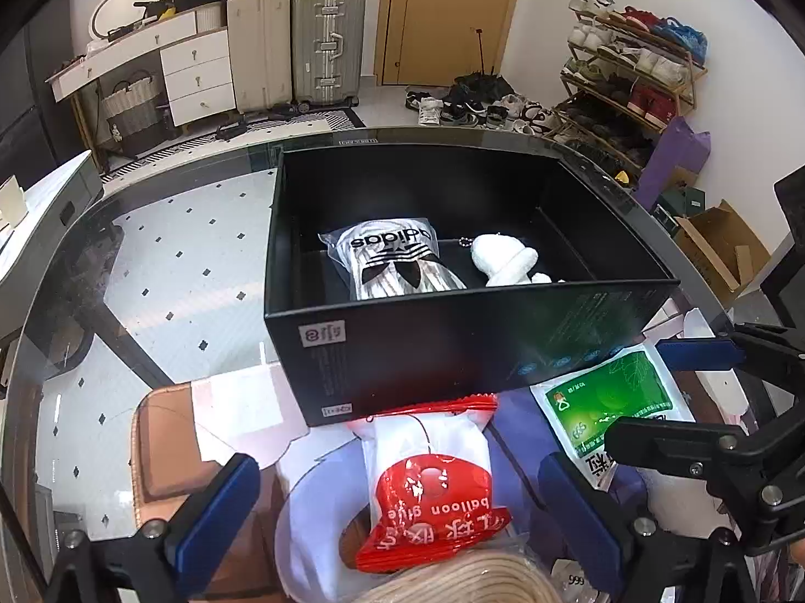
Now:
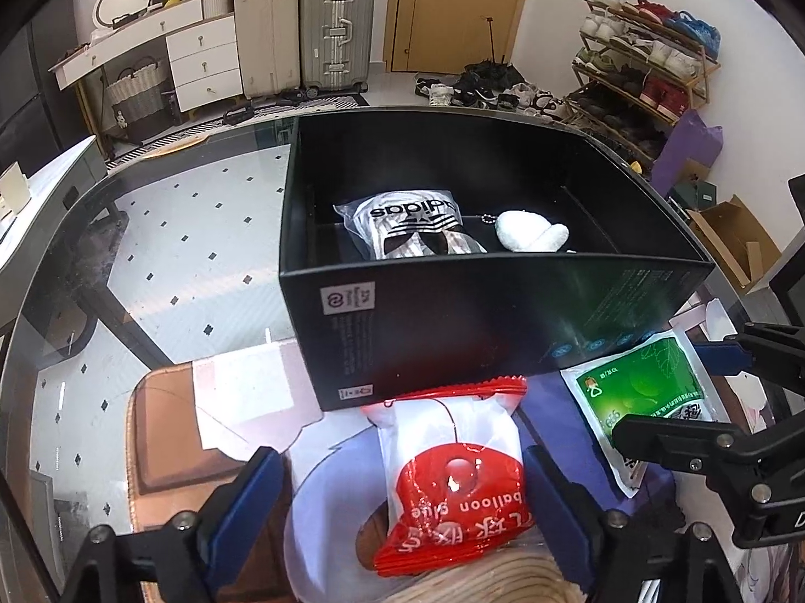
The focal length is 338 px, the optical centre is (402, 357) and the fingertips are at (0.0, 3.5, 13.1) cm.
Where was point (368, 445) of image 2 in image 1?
[350, 456]
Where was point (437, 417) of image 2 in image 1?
[412, 432]
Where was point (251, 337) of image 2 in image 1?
[244, 353]
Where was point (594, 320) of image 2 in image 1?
[555, 341]
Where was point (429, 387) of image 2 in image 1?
[407, 404]
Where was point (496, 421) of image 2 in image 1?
[466, 435]
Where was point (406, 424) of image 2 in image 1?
[385, 437]
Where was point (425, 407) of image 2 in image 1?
[402, 422]
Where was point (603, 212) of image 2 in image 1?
[577, 232]
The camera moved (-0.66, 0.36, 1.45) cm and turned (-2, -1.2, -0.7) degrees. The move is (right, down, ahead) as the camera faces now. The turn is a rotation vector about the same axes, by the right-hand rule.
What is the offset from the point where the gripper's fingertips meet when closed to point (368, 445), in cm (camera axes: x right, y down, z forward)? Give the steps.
In image 1: (350, 456)
Lens distortion: too large to triangulate
Depth: about 12.8 cm
Right of the camera = (x - centre x) * depth / focal length = (368 - 402) * 12.8 / 338 = -1.3 cm
Down from the camera = (y - centre y) * depth / focal length = (445 - 357) * 12.8 / 338 = 3.3 cm
Offset = (right, down, depth) - fingertips = (-1.3, 3.3, 12.8) - (0.0, 3.5, 13.1) = (-1.3, -0.2, -0.3) cm
Between the fingers? yes
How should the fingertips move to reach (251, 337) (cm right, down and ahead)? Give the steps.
In image 1: (244, 353)
Lens distortion: small
Corrected for the turn = (244, 353) rotated by (2, 1.2, 0.7) degrees = (253, 339)
Shift in x = 253 - 251 = 2 px, too small to triangulate
Depth: about 15.2 cm
Right of the camera: about -7.3 cm
Down from the camera: about -1.0 cm
Offset = (right, down, depth) - fingertips = (-7.3, -1.0, 15.2) - (0.0, 3.5, 13.1) = (-7.3, -4.5, 2.1) cm
Between the fingers? no
